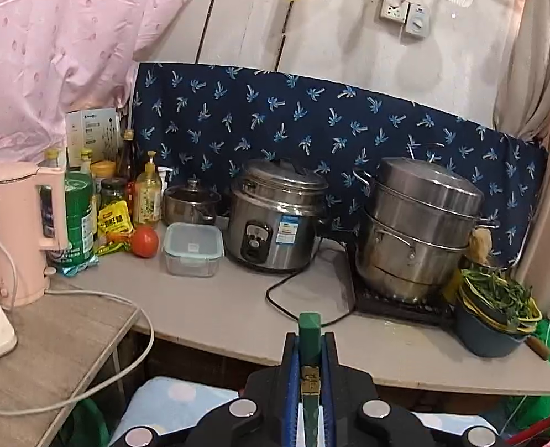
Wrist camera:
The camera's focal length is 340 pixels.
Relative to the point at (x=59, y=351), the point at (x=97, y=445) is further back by 7.9 cm.
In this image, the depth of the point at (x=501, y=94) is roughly 98.7 cm.
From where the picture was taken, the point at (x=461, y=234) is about 70.4 cm away.
